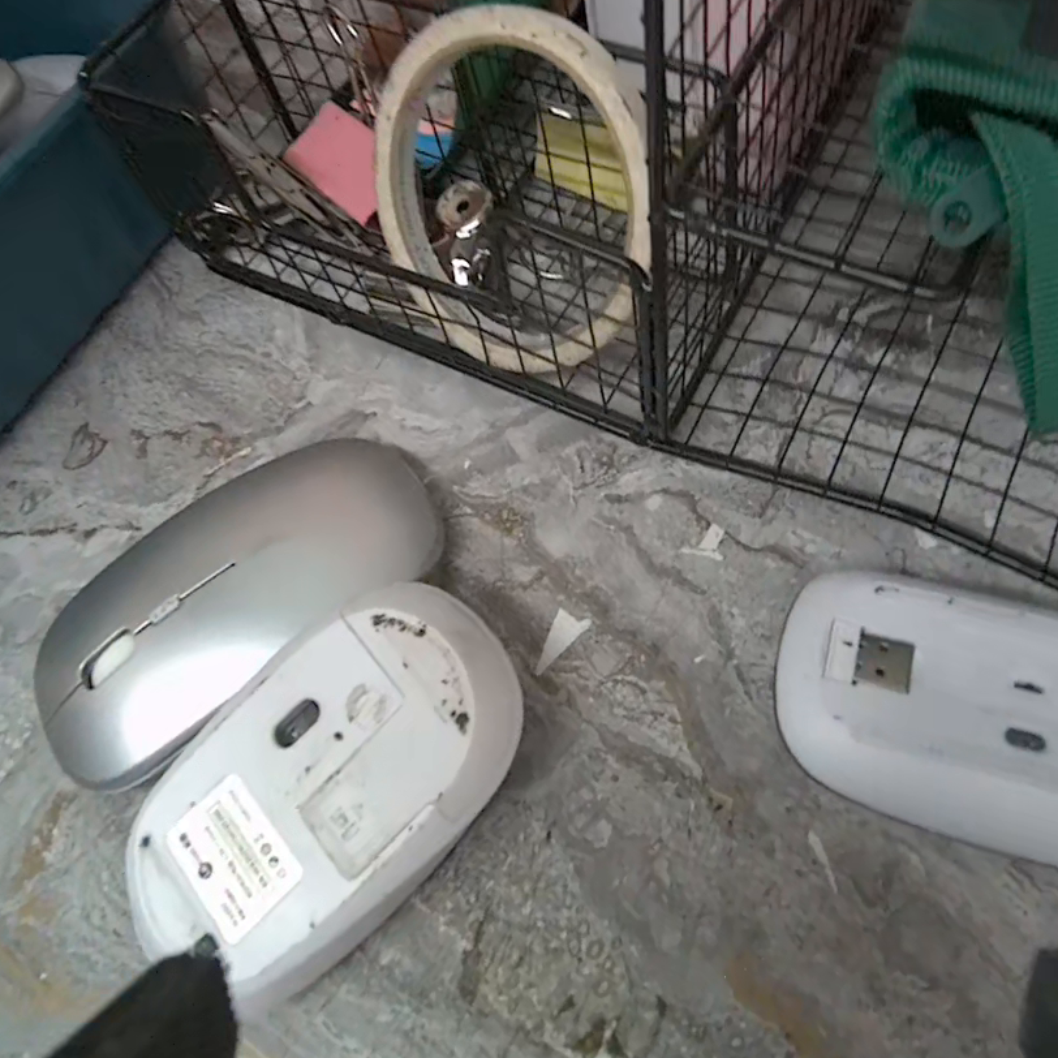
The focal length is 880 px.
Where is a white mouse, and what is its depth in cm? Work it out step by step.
Pixel: (314, 801)
Edges: (229, 702), (413, 886)
Size in pixels = √((413 − 229)² + (886 − 702)²) = 260 px
True size ≈ 6.0 cm
Distance from the camera = focal length × true size ÷ size in pixels = 880 × 6.0 ÷ 260 = 20.3 cm
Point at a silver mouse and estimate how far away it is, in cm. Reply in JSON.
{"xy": [323, 525], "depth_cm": 23.8}
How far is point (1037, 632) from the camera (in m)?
0.207
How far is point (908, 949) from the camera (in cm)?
20.0
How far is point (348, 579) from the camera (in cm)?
23.0
